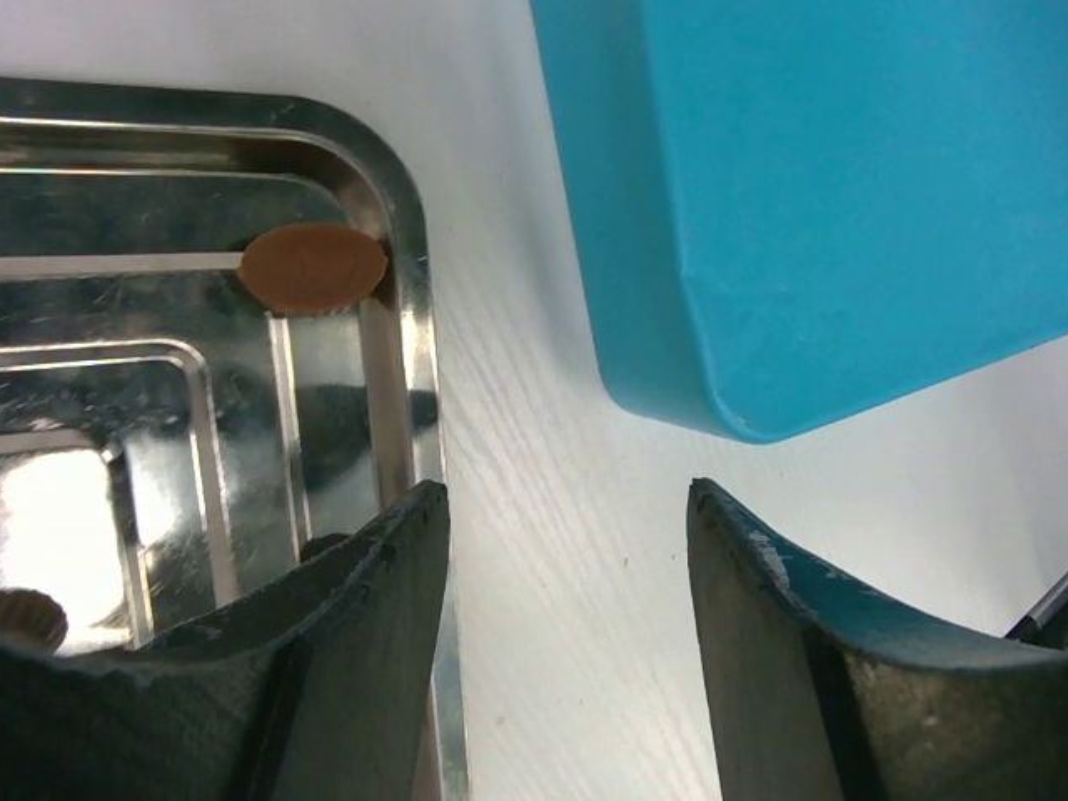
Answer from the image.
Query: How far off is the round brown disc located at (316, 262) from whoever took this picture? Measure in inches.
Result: Approx. 7.7 in.
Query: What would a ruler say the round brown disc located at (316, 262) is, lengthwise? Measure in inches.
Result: Approx. 1.5 in.
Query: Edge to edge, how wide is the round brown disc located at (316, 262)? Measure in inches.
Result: Approx. 1.0 in.
